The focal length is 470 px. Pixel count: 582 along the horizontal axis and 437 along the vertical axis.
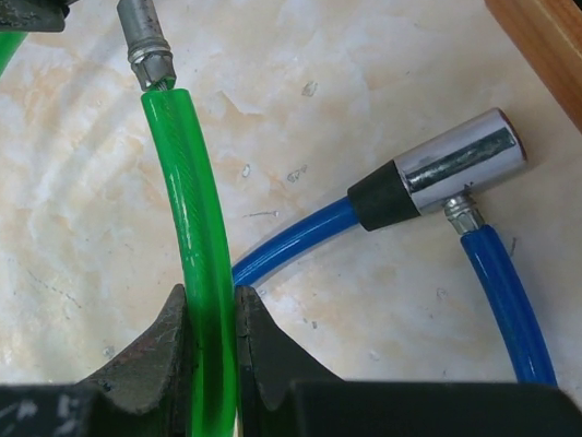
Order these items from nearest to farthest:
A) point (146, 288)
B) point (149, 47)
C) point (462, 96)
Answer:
point (149, 47), point (462, 96), point (146, 288)

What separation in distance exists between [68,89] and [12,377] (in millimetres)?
186

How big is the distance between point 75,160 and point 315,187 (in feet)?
0.482

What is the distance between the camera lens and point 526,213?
0.186 meters

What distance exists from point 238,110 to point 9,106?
16.7 cm

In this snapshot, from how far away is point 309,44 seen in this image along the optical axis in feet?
0.709

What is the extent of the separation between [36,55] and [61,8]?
172 millimetres

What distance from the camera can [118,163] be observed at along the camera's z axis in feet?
0.831

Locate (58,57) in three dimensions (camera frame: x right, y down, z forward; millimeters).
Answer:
(-140, -97, 271)

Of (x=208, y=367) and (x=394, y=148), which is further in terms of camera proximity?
(x=394, y=148)

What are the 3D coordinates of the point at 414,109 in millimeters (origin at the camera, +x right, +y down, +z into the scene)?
(49, -44, 200)

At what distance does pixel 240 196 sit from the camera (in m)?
0.227

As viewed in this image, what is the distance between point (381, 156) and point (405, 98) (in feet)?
0.082

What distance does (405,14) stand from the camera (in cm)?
20.2

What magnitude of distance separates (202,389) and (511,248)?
0.130 meters

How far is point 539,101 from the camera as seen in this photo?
185mm

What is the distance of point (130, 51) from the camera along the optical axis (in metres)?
0.116

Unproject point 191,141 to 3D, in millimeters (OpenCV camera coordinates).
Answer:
(-25, -19, 116)

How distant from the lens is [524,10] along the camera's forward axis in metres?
0.153

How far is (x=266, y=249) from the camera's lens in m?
0.207

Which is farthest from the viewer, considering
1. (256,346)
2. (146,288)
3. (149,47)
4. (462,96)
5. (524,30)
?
(146,288)

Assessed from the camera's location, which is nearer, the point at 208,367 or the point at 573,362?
the point at 208,367
